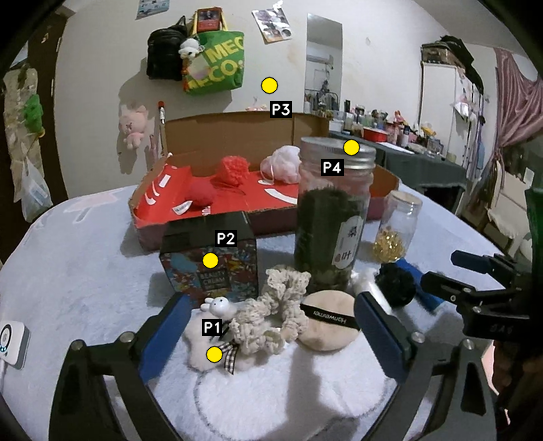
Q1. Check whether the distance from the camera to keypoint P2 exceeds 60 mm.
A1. Yep.

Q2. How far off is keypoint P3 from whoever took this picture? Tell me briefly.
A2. Somewhere near 1055 mm.

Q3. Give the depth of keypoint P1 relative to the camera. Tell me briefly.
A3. 115 mm from the camera.

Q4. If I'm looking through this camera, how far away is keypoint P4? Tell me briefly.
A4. Depth: 117 mm.

